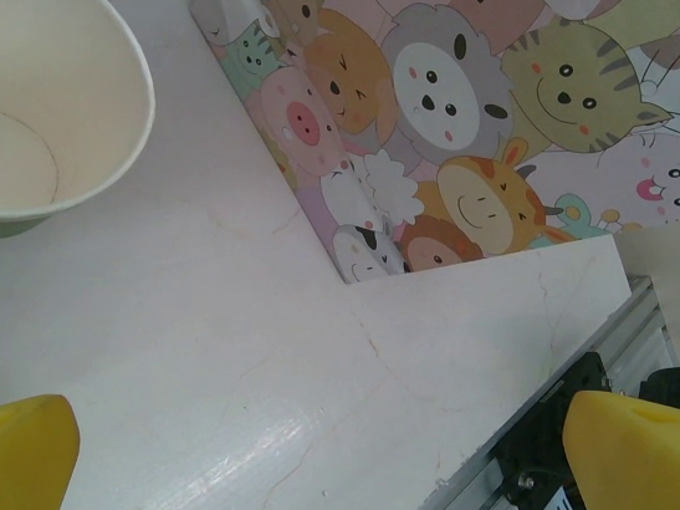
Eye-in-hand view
- Suppose the empty paper cup stays put and the gripper edges right from the camera's view. Does the gap between them shrink?
- no
- Compared with panning right, does panning the camera left carry more or less chance of the empty paper cup blocking the middle of the view?
- more
